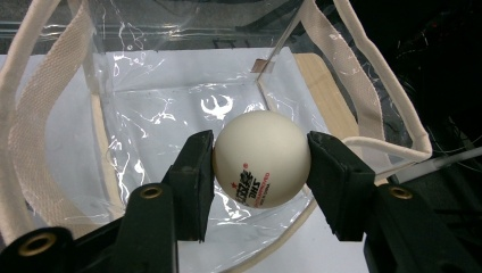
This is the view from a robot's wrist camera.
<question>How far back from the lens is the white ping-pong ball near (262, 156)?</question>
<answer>7.2 centimeters</answer>
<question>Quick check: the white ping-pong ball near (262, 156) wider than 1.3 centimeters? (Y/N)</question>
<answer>Y</answer>
